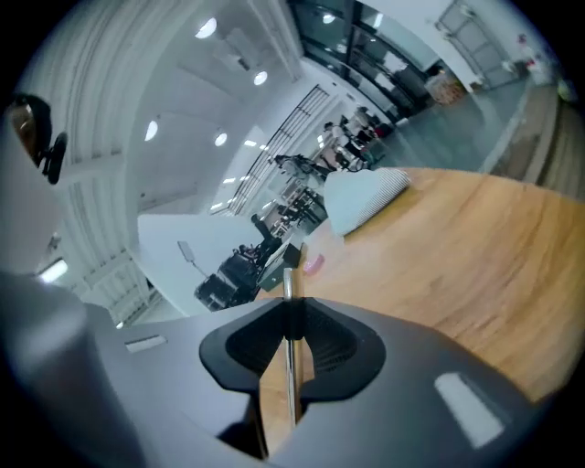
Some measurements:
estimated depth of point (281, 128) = 5.10 meters
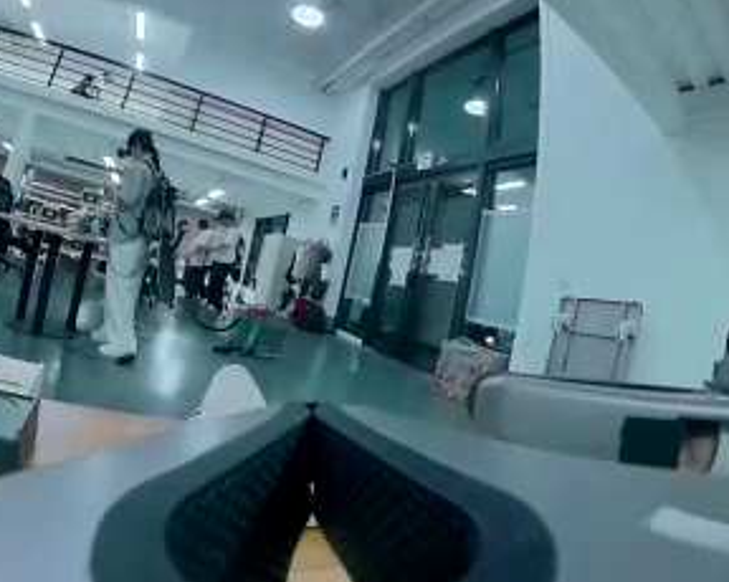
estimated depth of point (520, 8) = 3.77 meters
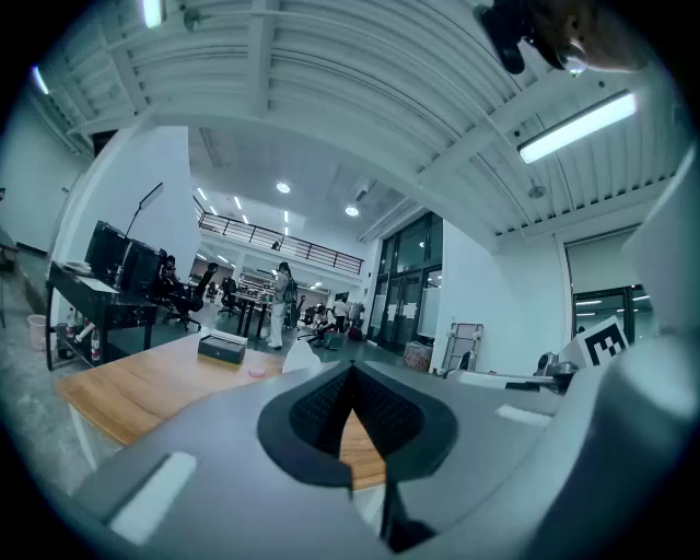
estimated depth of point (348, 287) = 7.16 meters
